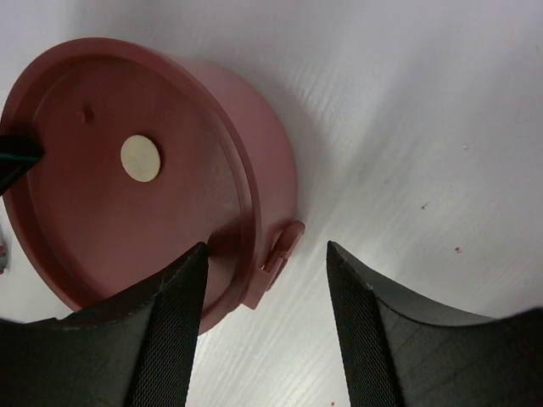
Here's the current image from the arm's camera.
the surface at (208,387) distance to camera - 26.0 cm.
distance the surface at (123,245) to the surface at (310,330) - 12.7 cm.
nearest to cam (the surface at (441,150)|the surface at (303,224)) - The surface at (441,150).
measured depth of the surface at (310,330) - 21.5 cm.
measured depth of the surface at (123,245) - 16.6 cm.
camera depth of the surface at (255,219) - 13.3 cm.
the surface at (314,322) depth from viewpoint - 21.2 cm.
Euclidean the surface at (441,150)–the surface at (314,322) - 12.7 cm.
